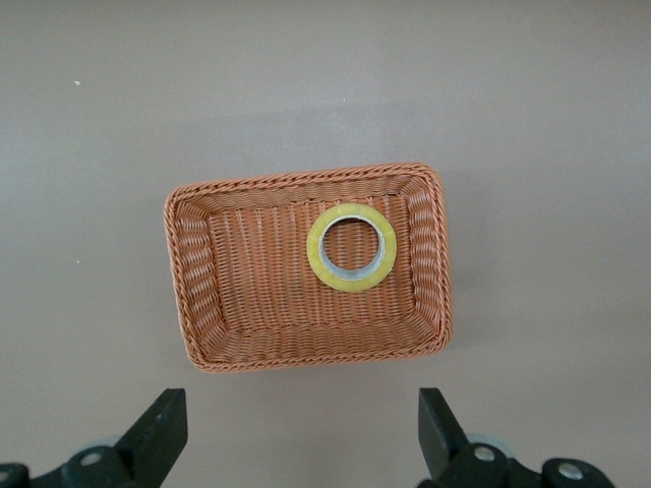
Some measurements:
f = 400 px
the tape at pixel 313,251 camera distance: 49 centimetres
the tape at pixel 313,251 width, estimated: 11 centimetres
